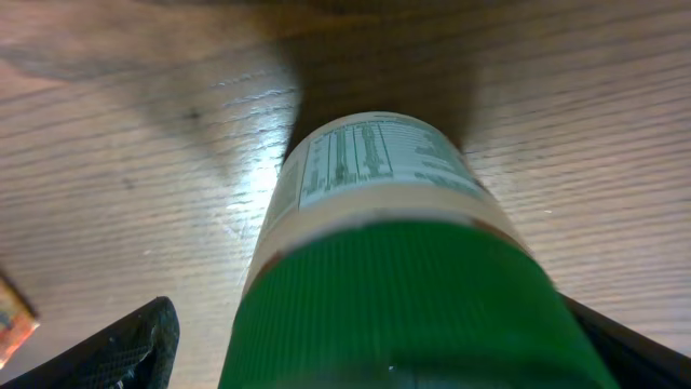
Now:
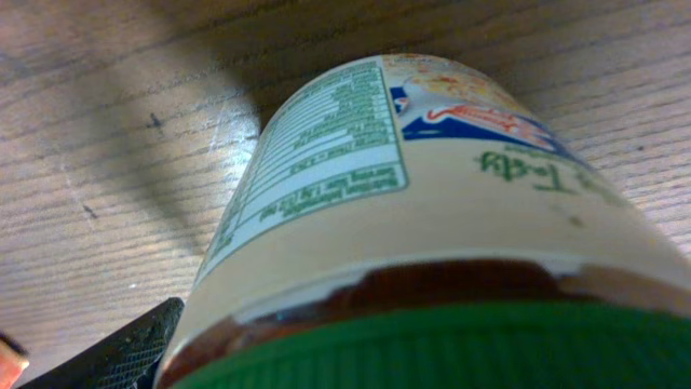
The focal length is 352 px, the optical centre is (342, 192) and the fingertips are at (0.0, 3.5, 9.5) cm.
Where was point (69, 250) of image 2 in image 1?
[102, 216]
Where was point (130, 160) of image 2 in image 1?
[168, 142]
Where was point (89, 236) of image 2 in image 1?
[121, 204]
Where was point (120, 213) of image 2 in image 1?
[151, 185]
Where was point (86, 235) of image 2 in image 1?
[120, 203]
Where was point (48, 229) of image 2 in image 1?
[90, 196]
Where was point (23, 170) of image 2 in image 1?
[82, 145]
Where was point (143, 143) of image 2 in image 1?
[181, 129]
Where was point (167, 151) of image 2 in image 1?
[199, 137]
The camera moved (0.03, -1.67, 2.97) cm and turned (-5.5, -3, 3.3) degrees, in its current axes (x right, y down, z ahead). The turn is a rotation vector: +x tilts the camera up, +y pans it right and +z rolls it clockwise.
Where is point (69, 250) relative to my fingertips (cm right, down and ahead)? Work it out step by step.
In image 1: (102, 216)
Lens distortion: small
With the camera's turn undone = (102, 216) rotated by (5.5, 3, -3.3) degrees = (130, 195)
Disparity in x = 130 - 69 = 61 px
Pixels from centre = 130 - 342 = -212 px
Depth = (focal length * move right - pixels from centre * move ahead) / disparity = (352 * 0.03 - (-212) * 2.97) / 61 = (10.56 - (-629.64)) / 61 = 640.2 / 61 = 10.5 cm
Right of the camera ≈ -8.3 cm
Down from the camera ≈ 1.7 cm
From the fingertips = (right, down, depth) - fingertips = (-8.3, 1.7, 10.5) - (0.0, 3.5, 9.5) = (-8.3, -1.8, 1.0) cm
Between the fingers? no
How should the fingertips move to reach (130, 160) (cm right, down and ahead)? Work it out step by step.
In image 1: (168, 142)
Lens distortion: small
With the camera's turn undone = (168, 142) rotated by (5.5, 3, -3.3) degrees = (184, 118)
Disparity in x = 184 - 130 = 54 px
Pixels from centre = 184 - 342 = -158 px
Depth = (focal length * move right - pixels from centre * move ahead) / disparity = (352 * 0.03 - (-158) * 2.97) / 54 = (10.56 - (-469.26)) / 54 = 479.82 / 54 = 8.9 cm
Right of the camera = (x - centre x) * depth / focal length = (130 - 342) * 8.9 / 352 = -5.4 cm
Down from the camera = (y - centre y) * depth / focal length = (160 - 192) * 8.9 / 352 = -0.8 cm
From the fingertips = (right, down, depth) - fingertips = (-5.4, -0.8, 8.9) - (0.0, 3.5, 9.5) = (-5.4, -4.3, -0.6) cm
Between the fingers? no
